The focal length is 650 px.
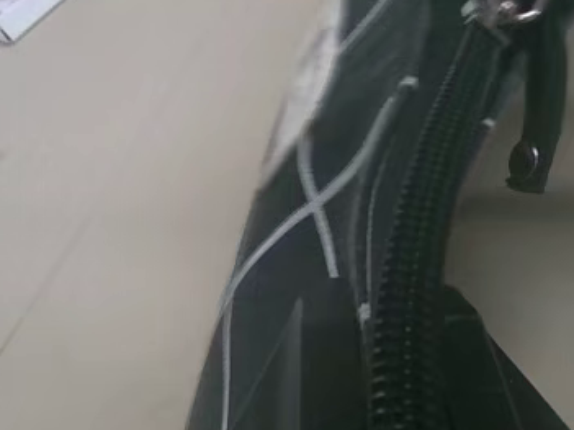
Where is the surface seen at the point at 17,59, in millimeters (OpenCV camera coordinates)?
(-244, -140, 603)

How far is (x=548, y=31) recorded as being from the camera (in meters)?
0.095

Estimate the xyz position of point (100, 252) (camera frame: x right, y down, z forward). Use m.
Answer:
(-0.080, 0.017, 0.281)

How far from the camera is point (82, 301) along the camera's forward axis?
0.261 meters

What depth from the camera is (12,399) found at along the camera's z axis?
24.1cm

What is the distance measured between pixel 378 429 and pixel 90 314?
8.16 inches

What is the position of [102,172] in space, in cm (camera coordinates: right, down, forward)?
(-9.4, -2.1, 33.6)

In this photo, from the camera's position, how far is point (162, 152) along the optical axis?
0.314m

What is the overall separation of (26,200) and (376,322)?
0.333m

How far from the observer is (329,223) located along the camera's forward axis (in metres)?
0.110

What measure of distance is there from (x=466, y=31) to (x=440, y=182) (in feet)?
0.092

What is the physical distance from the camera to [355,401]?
0.215 feet

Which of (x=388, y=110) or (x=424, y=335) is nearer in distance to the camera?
(x=424, y=335)

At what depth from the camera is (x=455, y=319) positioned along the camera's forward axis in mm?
74

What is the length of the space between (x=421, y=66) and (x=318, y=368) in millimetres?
48

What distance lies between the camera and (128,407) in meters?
0.202

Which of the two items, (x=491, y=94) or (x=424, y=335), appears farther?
(x=491, y=94)

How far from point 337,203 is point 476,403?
0.050m

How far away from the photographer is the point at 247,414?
0.223 ft

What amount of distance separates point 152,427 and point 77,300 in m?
0.092
